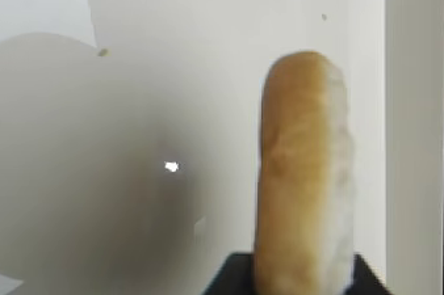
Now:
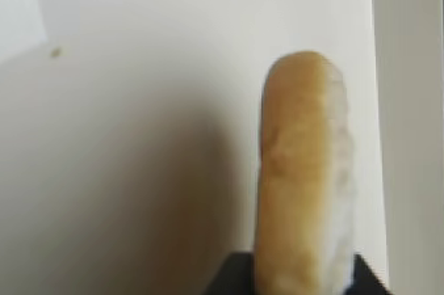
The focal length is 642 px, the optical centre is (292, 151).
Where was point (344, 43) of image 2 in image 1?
[354, 65]
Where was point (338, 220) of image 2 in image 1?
moved
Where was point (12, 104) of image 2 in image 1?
[58, 87]
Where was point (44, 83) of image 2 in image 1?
[86, 72]
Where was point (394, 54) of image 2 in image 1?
[401, 79]
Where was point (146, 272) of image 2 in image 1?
[158, 246]
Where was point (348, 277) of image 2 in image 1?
on the gripper
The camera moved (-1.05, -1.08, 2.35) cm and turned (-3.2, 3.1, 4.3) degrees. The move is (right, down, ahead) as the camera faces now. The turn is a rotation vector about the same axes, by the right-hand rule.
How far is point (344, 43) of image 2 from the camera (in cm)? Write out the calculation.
Match in image 1: (354, 65)
Lens distortion: small
With the camera's turn undone = (354, 65) rotated by (3.2, -3.1, -4.3) degrees = (312, 25)
Shift in x = 312 - 344 = -32 px
Pixels from centre = 312 - 292 = 20 px
Depth = (focal length * move right - pixels from centre * move ahead) / shift = (642 * (-1.05) - 20 * 2.35) / (-32) = (-674.1 - 47) / (-32) = -721.1 / (-32) = 22.5 cm
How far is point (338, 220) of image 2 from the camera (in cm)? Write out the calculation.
Match in image 1: it moved, so can't triangulate
Estimated depth ~ 10.2 cm
